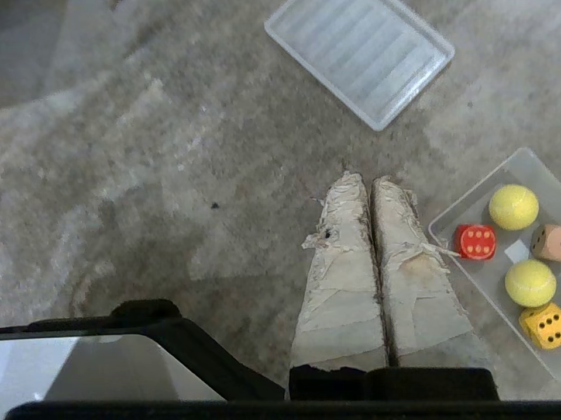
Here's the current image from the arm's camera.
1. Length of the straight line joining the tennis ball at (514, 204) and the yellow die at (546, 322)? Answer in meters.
0.162 m
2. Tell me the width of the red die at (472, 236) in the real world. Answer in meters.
0.054 m
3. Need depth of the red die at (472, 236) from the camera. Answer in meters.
0.510 m
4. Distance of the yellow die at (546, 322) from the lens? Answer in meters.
0.494 m
